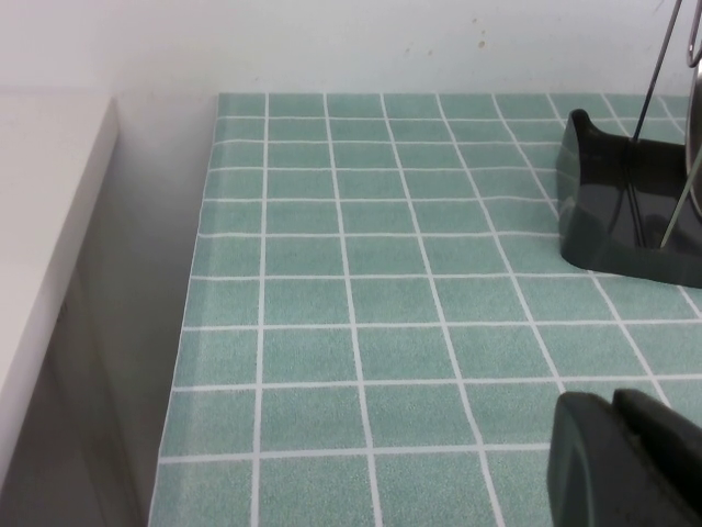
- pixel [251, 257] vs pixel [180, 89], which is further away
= pixel [180, 89]
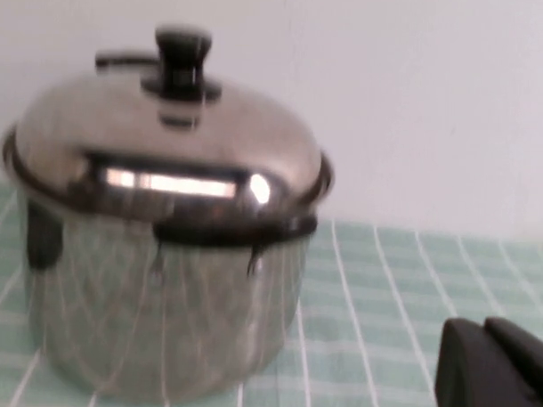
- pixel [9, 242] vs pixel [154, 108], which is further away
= pixel [9, 242]
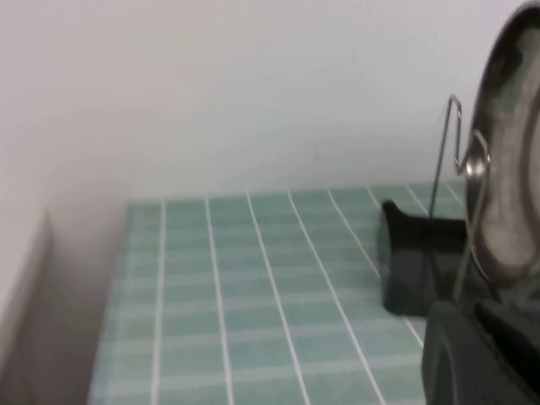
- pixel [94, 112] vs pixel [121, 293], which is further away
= pixel [94, 112]
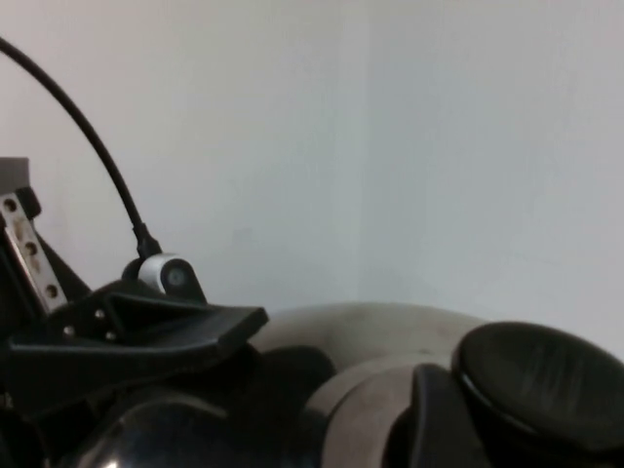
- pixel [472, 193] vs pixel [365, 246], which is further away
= pixel [365, 246]
